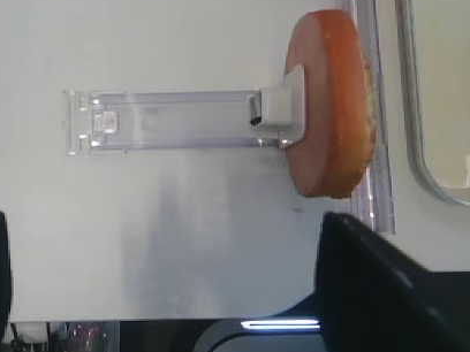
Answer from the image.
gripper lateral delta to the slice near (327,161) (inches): 3 right
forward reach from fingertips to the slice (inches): 5
